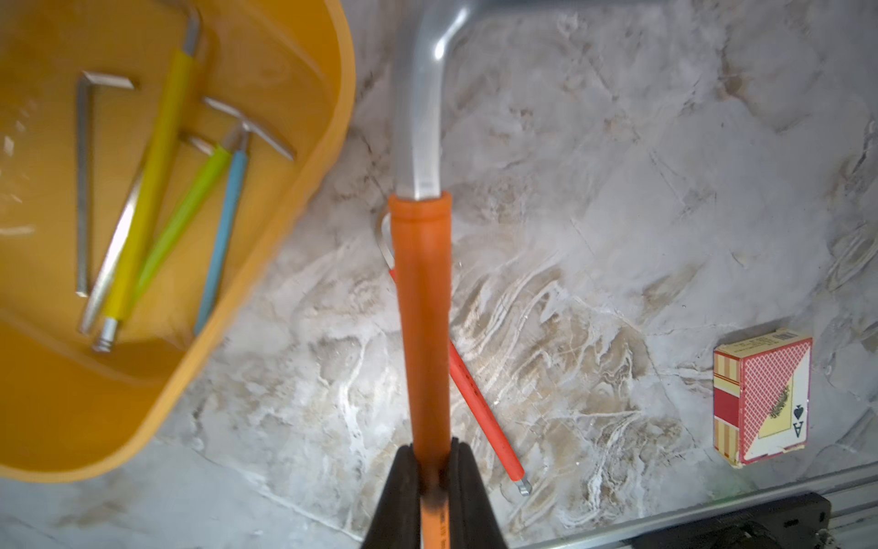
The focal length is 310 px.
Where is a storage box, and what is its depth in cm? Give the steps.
Pixel: (760, 367)
Edges: (763, 336), (763, 458)
Size in pixels = 458 − 336 = 122 px
Real size ≈ 9.5 cm
Distance = focal length × real size ÷ size in pixels = 310 × 9.5 ÷ 122 = 24.1 cm
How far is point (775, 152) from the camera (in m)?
0.227
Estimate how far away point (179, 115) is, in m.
0.169
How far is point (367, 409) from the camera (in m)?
0.220
